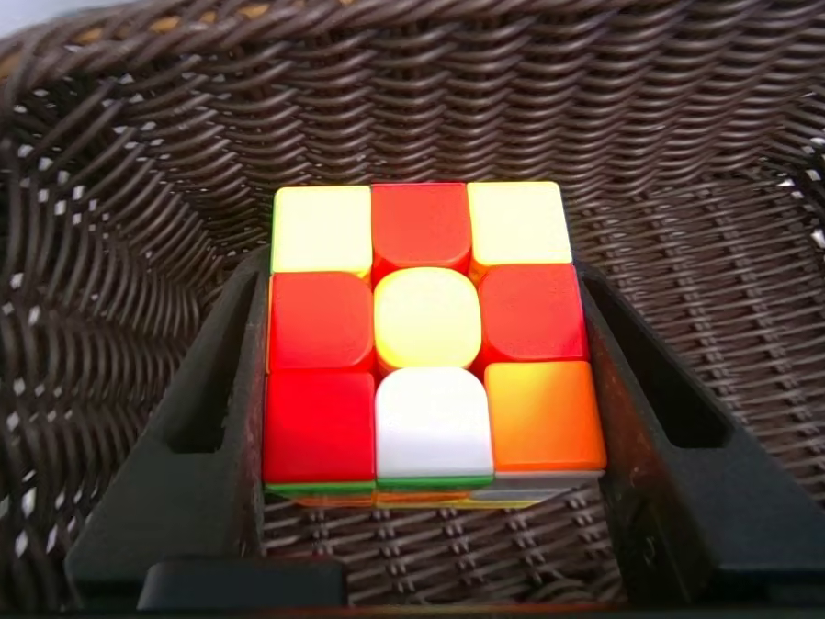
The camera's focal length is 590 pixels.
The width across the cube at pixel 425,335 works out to 0.8 in.
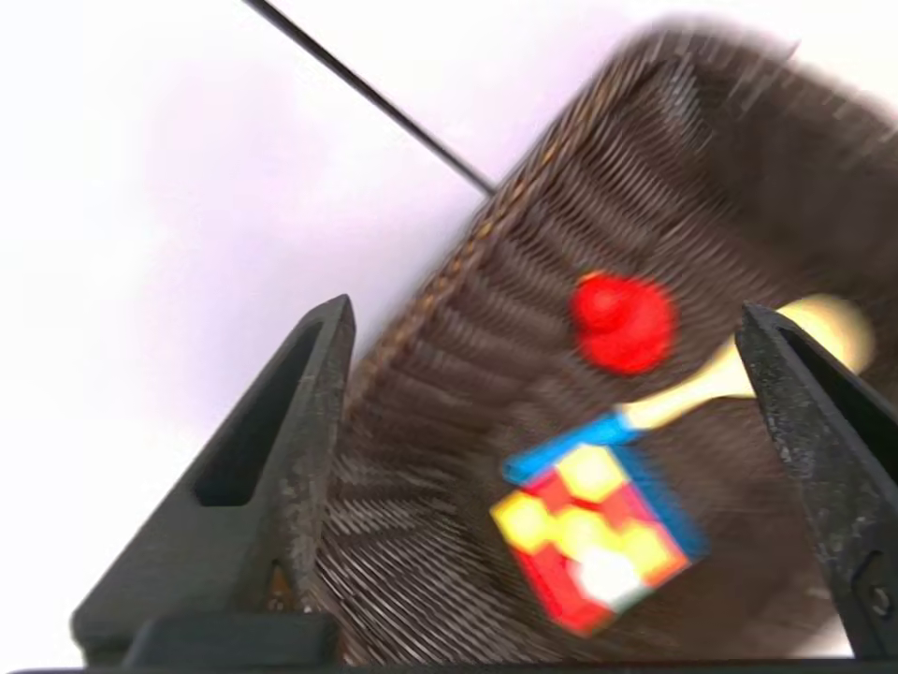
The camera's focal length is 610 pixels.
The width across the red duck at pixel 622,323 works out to 2.1 in.
